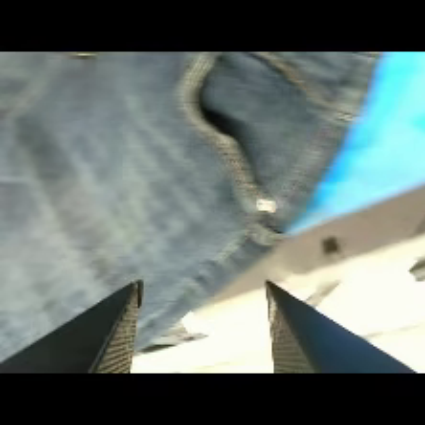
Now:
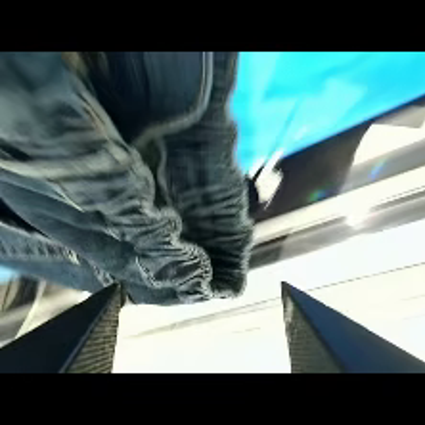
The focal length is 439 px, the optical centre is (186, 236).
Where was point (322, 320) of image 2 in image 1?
on the gripper
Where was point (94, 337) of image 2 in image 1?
on the gripper
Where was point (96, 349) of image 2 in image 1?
on the gripper
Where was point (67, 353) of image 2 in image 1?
on the gripper
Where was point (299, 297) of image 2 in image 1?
on the gripper
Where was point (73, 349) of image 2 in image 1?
on the gripper
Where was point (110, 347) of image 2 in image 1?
on the gripper
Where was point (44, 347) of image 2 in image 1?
on the gripper
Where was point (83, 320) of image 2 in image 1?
on the gripper
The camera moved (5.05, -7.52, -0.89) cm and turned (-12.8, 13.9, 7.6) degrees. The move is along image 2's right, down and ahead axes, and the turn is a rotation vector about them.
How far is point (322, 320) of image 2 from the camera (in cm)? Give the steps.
In image 1: it moves with the camera, so can't triangulate
Estimated depth ~ 12.8 cm
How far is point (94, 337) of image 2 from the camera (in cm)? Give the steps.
In image 1: it moves with the camera, so can't triangulate
Estimated depth ~ 13.1 cm
